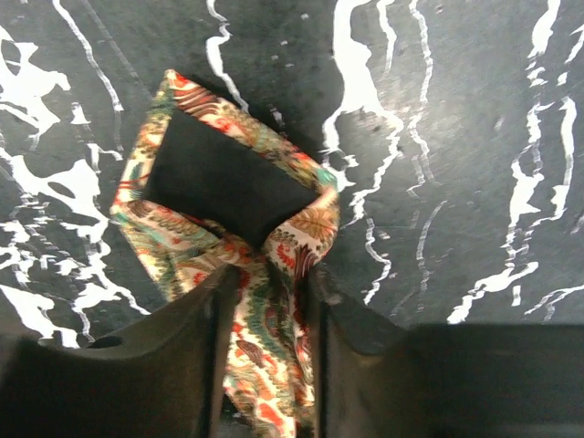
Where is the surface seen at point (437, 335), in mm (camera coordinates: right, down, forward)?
(12, 10, 33)

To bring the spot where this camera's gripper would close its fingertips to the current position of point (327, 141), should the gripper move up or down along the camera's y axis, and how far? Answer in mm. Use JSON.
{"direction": "up", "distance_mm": 43}

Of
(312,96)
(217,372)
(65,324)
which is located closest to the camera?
(217,372)

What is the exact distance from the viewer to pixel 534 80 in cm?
11.5

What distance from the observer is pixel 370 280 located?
157 mm

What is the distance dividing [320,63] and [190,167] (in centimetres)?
5.1

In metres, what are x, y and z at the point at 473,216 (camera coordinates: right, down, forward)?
(0.064, -0.001, 0.140)

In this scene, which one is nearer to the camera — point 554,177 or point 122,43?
point 122,43

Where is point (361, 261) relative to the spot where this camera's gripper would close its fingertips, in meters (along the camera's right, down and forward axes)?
(0.035, -0.003, 0.002)

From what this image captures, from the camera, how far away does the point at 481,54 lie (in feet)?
0.364

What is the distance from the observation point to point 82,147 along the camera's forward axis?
12.7cm

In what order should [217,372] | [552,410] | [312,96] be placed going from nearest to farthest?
[552,410], [217,372], [312,96]

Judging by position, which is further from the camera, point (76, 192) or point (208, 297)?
point (76, 192)

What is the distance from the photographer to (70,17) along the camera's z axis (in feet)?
0.349

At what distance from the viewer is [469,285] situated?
15.8 centimetres

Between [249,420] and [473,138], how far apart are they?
0.504ft

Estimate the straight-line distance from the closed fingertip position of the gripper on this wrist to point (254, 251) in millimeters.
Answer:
13

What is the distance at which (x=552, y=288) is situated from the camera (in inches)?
6.24

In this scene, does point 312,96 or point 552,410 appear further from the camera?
point 312,96

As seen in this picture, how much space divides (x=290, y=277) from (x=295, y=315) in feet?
0.051

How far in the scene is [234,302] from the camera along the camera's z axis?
0.432 ft

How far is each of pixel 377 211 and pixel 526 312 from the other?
0.280 feet

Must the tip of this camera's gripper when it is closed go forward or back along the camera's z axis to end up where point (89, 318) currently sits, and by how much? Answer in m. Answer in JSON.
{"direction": "forward", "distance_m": 0.020}

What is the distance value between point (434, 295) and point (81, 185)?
13.9 centimetres

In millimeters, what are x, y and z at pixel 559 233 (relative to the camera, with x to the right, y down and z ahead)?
(98, 5, 144)

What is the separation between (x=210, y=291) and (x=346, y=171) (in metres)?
0.058

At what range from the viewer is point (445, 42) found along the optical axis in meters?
0.109
